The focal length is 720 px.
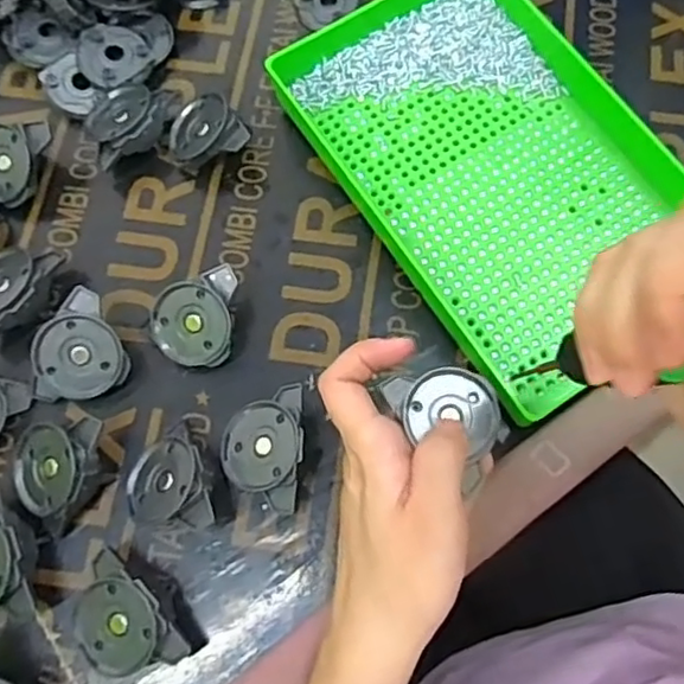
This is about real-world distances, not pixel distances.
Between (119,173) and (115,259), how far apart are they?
0.196 feet

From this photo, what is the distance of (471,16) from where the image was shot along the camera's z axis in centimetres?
42.1

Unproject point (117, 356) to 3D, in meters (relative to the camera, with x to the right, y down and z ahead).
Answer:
(-0.115, 0.007, 0.382)

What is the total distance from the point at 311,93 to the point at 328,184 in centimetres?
5.5

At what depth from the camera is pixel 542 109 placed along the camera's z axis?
40.8 centimetres

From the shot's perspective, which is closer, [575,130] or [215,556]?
[215,556]

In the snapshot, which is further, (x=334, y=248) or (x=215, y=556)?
(x=334, y=248)

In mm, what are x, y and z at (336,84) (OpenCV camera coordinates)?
(-3, -150, 419)

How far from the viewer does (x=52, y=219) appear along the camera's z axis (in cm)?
42.4

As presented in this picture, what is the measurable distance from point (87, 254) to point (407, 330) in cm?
18.6

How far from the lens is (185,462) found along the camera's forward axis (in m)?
0.35

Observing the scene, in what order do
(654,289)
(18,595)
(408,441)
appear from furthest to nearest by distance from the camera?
(18,595) > (408,441) > (654,289)

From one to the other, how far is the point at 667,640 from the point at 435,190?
0.955 feet

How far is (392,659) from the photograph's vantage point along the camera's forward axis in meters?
0.29

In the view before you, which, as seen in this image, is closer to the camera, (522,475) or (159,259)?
(522,475)

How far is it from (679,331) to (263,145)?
0.962 feet

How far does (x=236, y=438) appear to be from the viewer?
36.4cm

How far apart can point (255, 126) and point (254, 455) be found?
19.7cm

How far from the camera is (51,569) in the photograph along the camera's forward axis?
370 millimetres

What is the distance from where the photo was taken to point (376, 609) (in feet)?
0.96

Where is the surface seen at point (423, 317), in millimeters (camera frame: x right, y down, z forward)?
(44, -14, 391)

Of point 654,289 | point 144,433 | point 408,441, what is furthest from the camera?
point 144,433

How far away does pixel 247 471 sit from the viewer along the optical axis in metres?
0.36
